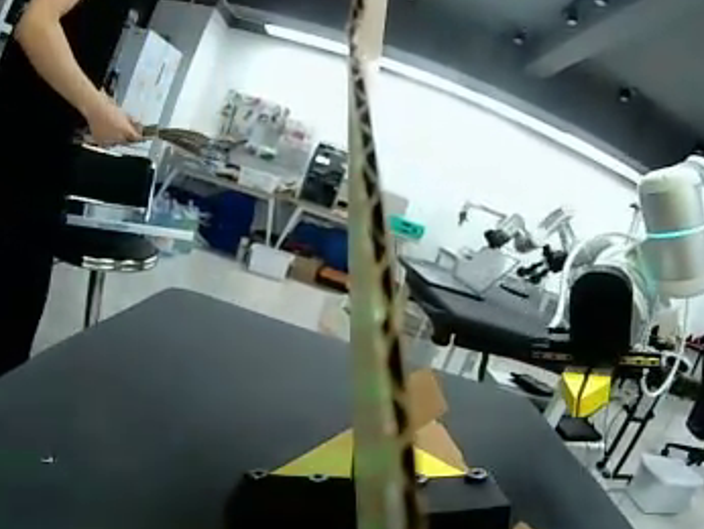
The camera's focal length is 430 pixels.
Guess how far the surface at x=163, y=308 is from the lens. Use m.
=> 0.600 m.
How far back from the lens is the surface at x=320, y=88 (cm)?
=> 463.6 cm.
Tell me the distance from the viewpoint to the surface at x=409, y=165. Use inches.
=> 188.1 in.
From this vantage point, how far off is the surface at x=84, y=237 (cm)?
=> 109.0 cm.
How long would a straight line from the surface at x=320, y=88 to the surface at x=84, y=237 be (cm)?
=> 406.0 cm.
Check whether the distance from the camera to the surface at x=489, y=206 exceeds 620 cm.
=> No.
